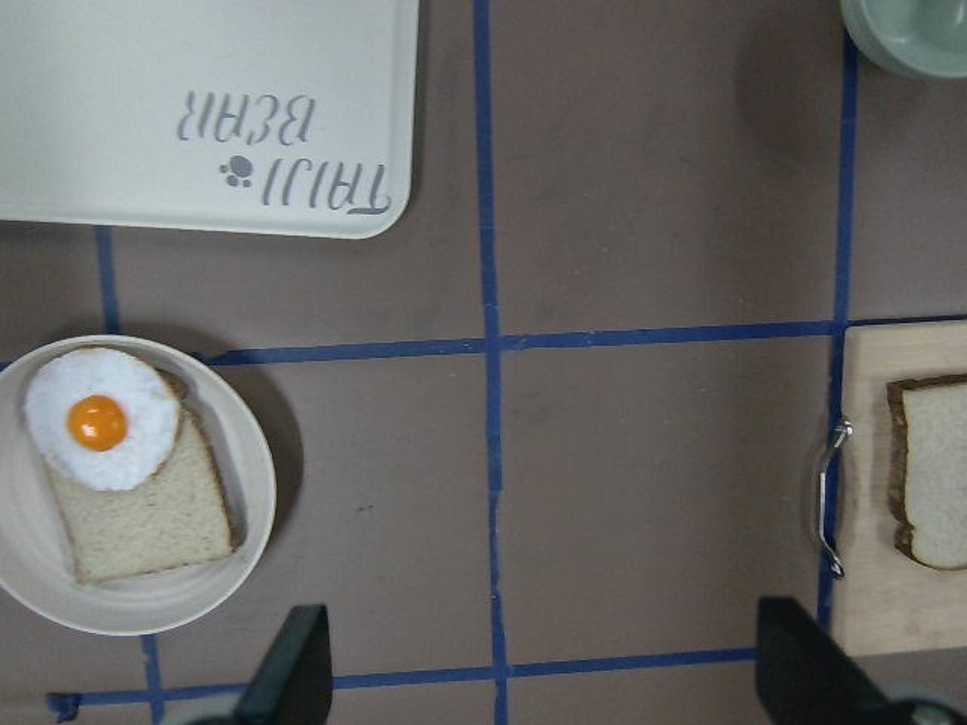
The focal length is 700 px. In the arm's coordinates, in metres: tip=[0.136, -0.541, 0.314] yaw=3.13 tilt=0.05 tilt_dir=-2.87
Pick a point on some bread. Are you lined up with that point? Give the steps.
Bread: pixel (928, 408)
Spot straight below the gripper: (483, 404)
Gap right in the image ≈ 0.289 m
Gap up in the image ≈ -0.008 m
Image right, in the arm's axes = (cos(yaw), sin(yaw)) = (cos(3.13), sin(3.13)) = (-1.000, 0.012)
Image up, in the arm's axes = (-sin(yaw), cos(yaw)) = (-0.012, -1.000)
Move = gap right · image right + gap up · image up = 0.289 · (-1.000, 0.012) + (-0.008) · (-0.012, -1.000) = (-0.289, 0.011) m
New position = tip + move = (0.136, -0.541) + (-0.289, 0.011) = (-0.153, -0.530) m
Distance to move = √((-0.289)² + 0.011²) = 0.289 m
Lined up (within 0.02 m)? 0.289 ≥ 0.02, so no
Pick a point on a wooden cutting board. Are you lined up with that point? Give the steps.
Wooden cutting board: pixel (895, 604)
Spot straight below the gripper: (483, 404)
Gap right in the image ≈ 0.286 m
Gap up in the image ≈ -0.152 m
Image right, in the arm's axes = (cos(yaw), sin(yaw)) = (cos(3.13), sin(3.13)) = (-1.000, 0.012)
Image up, in the arm's axes = (-sin(yaw), cos(yaw)) = (-0.012, -1.000)
Move = gap right · image right + gap up · image up = 0.286 · (-1.000, 0.012) + (-0.152) · (-0.012, -1.000) = (-0.284, 0.155) m
New position = tip + move = (0.136, -0.541) + (-0.284, 0.155) = (-0.148, -0.386) m
Distance to move = √((-0.284)² + 0.155²) = 0.324 m
Lined up (within 0.02 m)? 0.324 ≥ 0.02, so no
